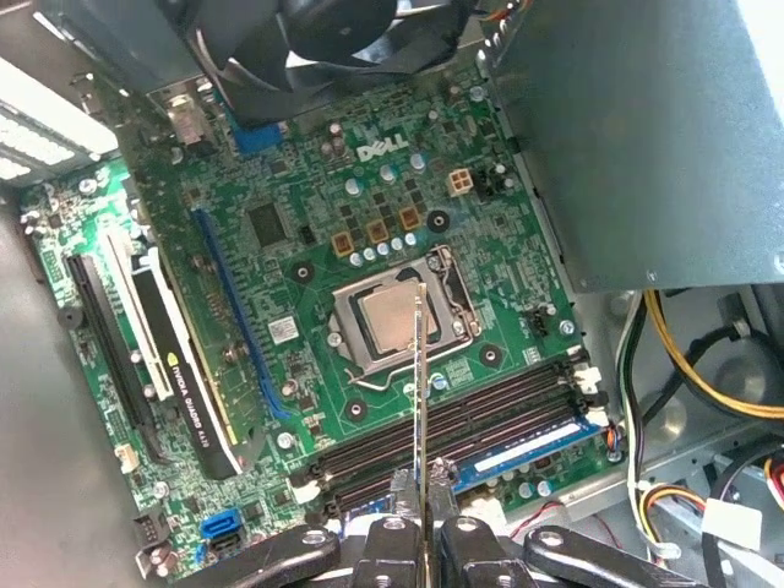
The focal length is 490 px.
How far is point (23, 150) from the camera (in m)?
0.208
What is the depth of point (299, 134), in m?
0.251
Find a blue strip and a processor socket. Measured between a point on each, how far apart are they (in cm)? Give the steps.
Blue strip: at (202, 219), depth: about 23.6 cm
Processor socket: at (371, 319), depth: about 24.6 cm
Difference in the image plane: about 9.6 cm
Depth difference = 24.6 - 23.6 = 1.0 cm
Distance = sqrt(difference in the image plane^2 + depth difference^2) = sqrt(9.6^2 + 1.0^2) = 9.7 cm
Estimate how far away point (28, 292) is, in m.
0.231
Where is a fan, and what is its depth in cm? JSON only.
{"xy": [282, 58], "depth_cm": 17.1}
